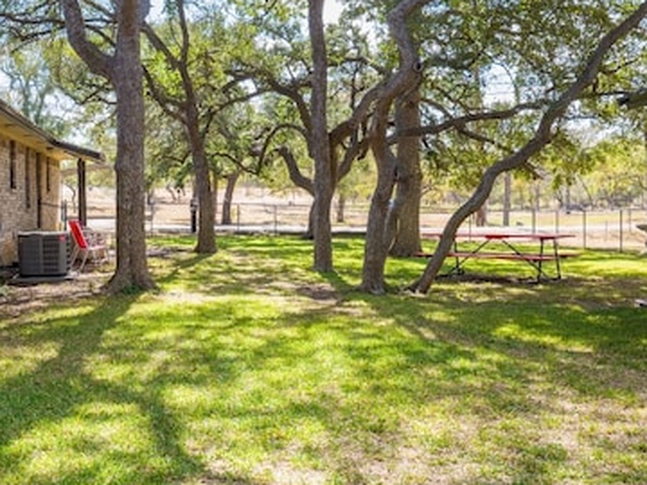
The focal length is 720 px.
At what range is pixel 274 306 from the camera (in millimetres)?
9812

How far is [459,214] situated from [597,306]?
2.23 m

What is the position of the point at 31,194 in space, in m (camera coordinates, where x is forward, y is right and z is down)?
(16.65, -7.02, -1.14)

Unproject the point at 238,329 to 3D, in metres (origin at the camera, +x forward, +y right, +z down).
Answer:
(7.91, -0.95, 0.95)

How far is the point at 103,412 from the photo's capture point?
15.1 feet

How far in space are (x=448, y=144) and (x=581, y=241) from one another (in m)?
9.83

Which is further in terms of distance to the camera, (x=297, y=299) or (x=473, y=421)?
(x=297, y=299)

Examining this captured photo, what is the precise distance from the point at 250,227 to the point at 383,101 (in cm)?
2711

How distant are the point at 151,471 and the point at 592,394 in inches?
132

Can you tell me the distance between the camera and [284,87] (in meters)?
18.3

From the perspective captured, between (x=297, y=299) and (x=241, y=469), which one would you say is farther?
(x=297, y=299)

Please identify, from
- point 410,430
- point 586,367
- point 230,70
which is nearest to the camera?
point 410,430

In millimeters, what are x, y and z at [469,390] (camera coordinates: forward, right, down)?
(5536, 1058, 1087)

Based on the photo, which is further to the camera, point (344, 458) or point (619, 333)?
point (619, 333)

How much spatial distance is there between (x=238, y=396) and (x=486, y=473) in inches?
76.1

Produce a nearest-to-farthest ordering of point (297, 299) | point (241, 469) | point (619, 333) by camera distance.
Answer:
1. point (241, 469)
2. point (619, 333)
3. point (297, 299)

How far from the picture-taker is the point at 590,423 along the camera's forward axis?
4777 millimetres

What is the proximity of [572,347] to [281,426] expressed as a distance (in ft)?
12.9

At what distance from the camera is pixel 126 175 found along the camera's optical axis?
34.7ft

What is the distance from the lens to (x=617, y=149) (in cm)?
2008

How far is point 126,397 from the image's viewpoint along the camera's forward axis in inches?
197

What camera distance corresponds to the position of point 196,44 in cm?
1846

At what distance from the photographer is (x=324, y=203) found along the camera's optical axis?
14436 millimetres
